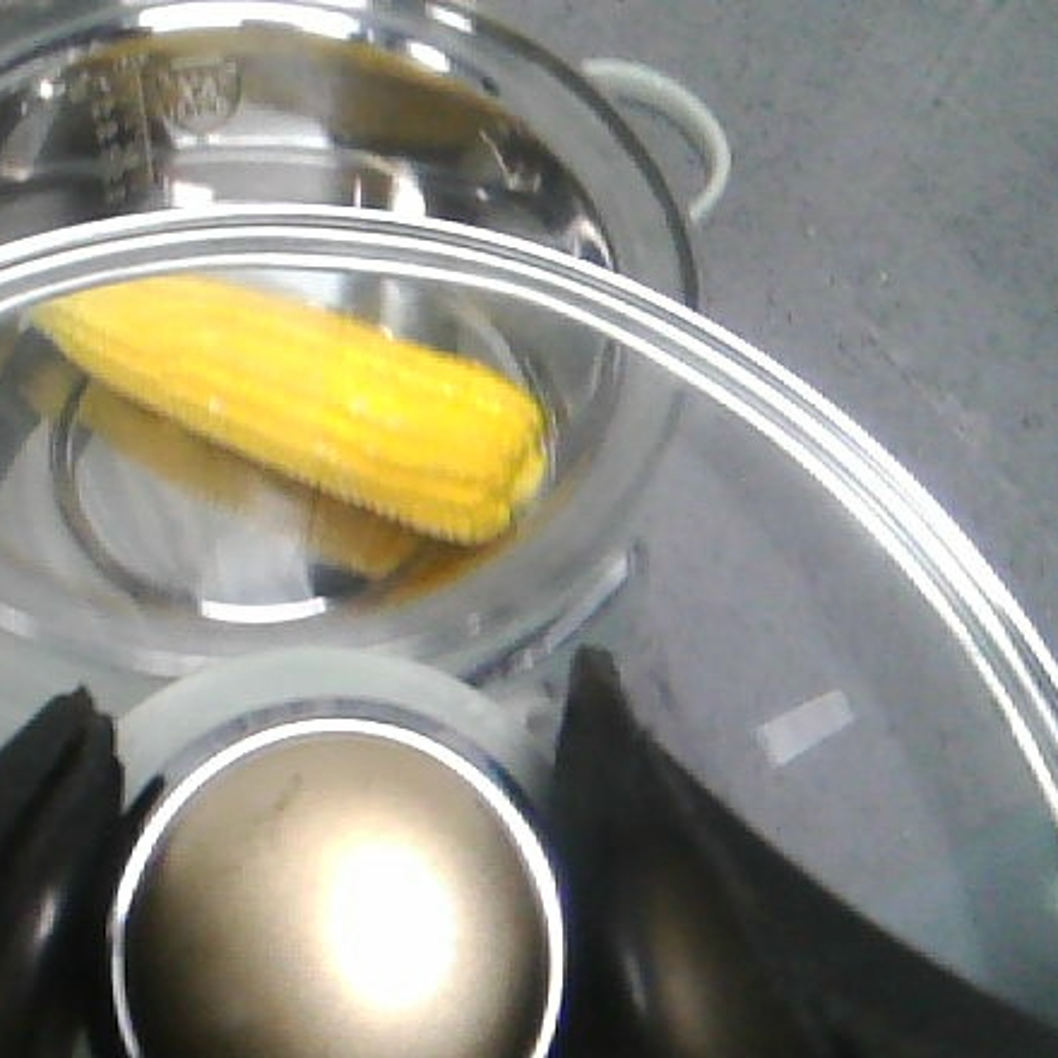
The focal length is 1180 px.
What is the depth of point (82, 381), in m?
0.396
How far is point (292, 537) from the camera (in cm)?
38.9
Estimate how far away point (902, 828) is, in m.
0.386
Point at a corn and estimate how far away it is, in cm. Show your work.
Position in the image: (405, 431)
Edges: (260, 463), (323, 312)
Size in the image = √((323 − 260)² + (463 − 312)²) = 164 px
True size ≈ 5.0 cm
Depth = focal length × true size / size in the image = 1180 × 5.0 / 164 = 36.0 cm
